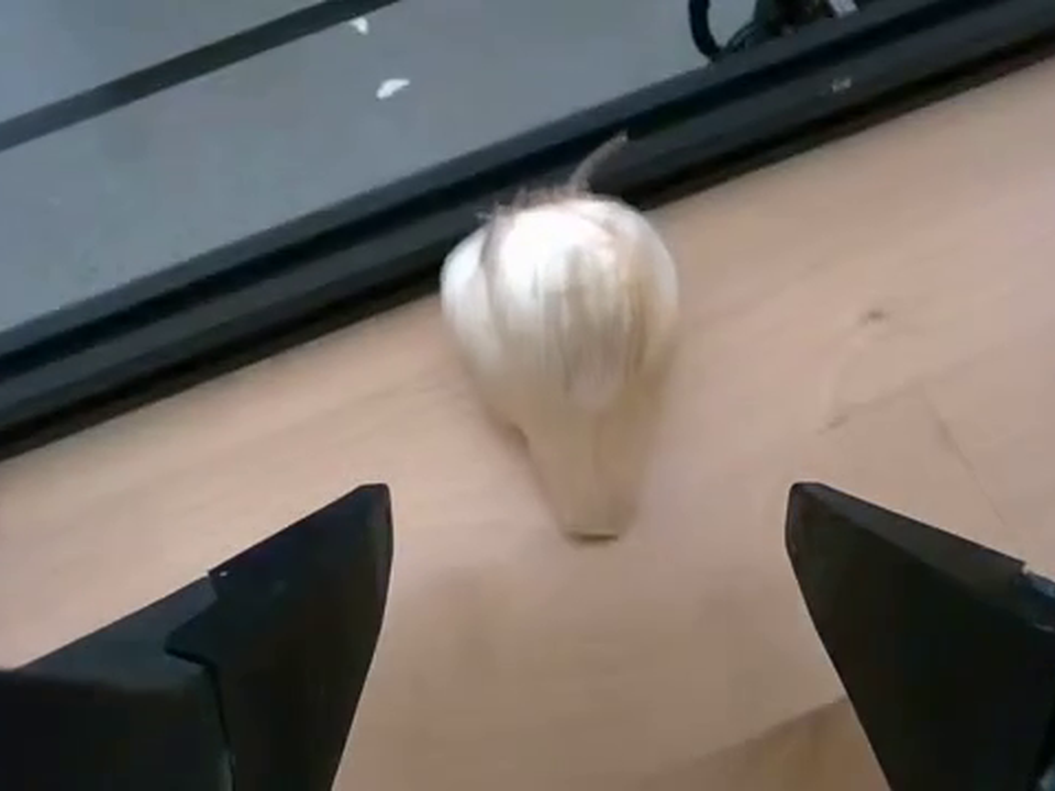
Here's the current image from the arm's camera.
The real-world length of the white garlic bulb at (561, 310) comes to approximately 0.063 meters.
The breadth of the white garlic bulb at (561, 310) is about 0.040 meters.
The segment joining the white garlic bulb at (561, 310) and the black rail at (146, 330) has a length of 0.094 meters.
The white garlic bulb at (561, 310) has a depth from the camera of 0.118 meters.
